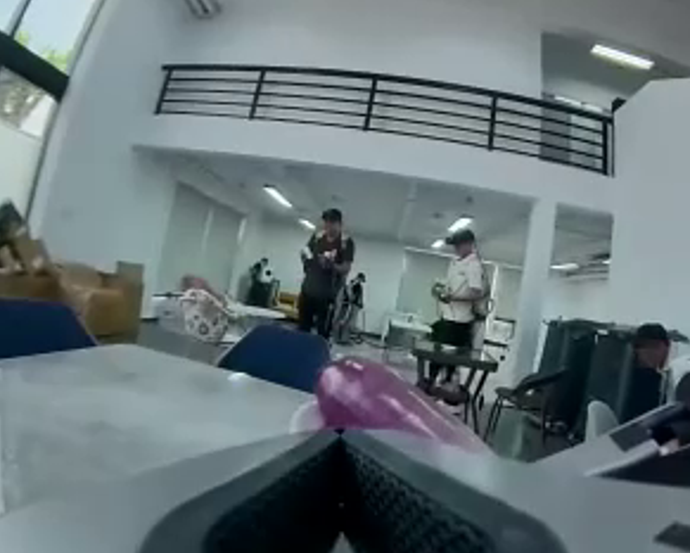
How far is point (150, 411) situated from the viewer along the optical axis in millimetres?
592

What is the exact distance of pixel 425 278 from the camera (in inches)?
284.68

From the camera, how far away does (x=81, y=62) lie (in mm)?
3202

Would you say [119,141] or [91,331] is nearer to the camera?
[91,331]

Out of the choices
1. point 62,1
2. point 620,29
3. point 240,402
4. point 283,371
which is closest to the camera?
point 240,402

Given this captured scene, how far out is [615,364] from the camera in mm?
2266

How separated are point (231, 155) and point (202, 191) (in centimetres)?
220.7

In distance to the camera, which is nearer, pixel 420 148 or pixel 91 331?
pixel 91 331

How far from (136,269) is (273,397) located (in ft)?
15.602

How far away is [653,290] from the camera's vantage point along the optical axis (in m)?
2.789

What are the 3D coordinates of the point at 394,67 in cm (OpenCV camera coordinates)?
(65.0, -265.5, 413.1)

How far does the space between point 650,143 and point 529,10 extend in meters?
2.532

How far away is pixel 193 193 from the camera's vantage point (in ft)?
19.604

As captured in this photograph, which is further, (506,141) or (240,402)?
(506,141)

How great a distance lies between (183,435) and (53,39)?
473.5 cm

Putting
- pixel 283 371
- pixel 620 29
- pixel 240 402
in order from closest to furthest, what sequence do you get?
pixel 240 402 < pixel 283 371 < pixel 620 29

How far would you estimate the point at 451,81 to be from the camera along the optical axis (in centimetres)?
406.8

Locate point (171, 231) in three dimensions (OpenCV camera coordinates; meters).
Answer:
(-2.883, -0.735, 5.575)

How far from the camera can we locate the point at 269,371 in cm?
120.6

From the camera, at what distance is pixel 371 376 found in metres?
0.209

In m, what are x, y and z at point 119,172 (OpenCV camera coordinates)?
(-2.975, -1.359, 4.134)

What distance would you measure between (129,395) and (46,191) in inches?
156.10

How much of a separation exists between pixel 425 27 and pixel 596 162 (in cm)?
285.1
